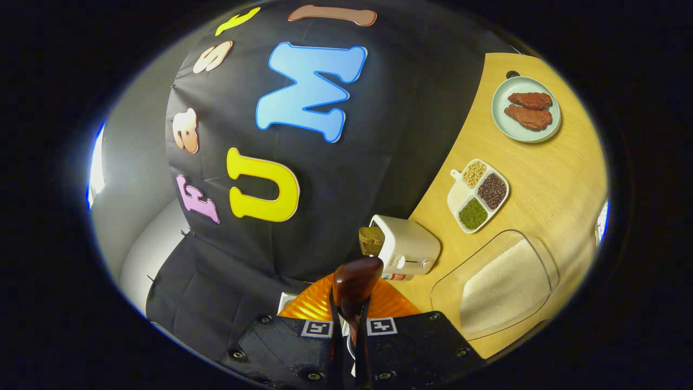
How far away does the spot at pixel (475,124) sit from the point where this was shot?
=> about 0.342 m
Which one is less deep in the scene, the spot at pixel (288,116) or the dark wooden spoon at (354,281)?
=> the dark wooden spoon at (354,281)
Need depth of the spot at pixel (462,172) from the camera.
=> about 0.389 m
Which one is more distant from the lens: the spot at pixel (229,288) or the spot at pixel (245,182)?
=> the spot at pixel (229,288)
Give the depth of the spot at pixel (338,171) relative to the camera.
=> about 0.550 m
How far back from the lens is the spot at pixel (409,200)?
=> about 0.593 m
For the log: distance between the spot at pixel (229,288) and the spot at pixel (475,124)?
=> about 1.427 m
